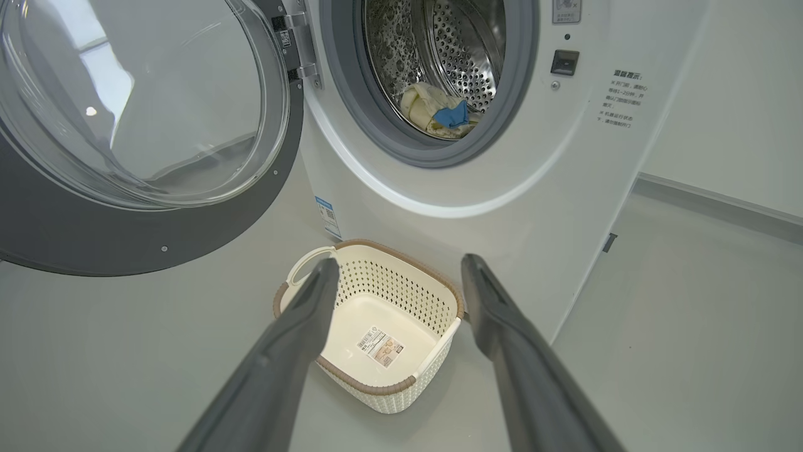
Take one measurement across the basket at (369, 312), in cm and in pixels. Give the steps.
Real span: about 23.2 cm
Opposite edges: (327, 373), (408, 257)
Span in pixels = sqrt((408 - 327)^2 + (373 - 257)^2) = 141 px
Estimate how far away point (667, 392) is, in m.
0.48
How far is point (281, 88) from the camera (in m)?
0.49
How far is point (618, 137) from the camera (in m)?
0.28
